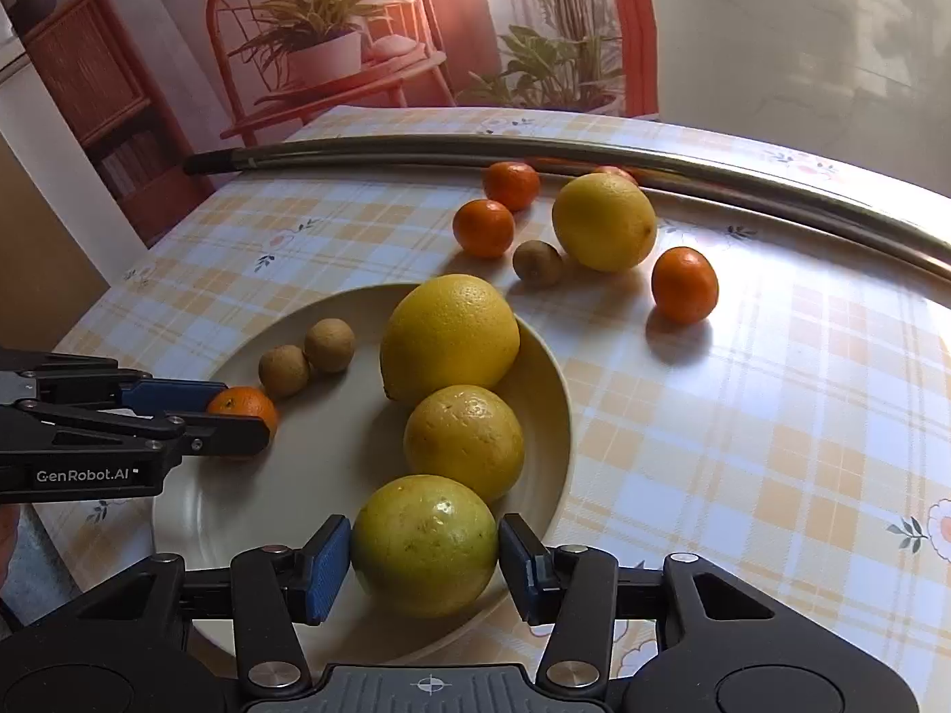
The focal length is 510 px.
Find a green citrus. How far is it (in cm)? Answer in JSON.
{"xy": [425, 544], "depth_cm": 12.7}
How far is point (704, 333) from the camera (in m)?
0.227
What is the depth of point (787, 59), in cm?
77.3
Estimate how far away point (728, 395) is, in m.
0.203
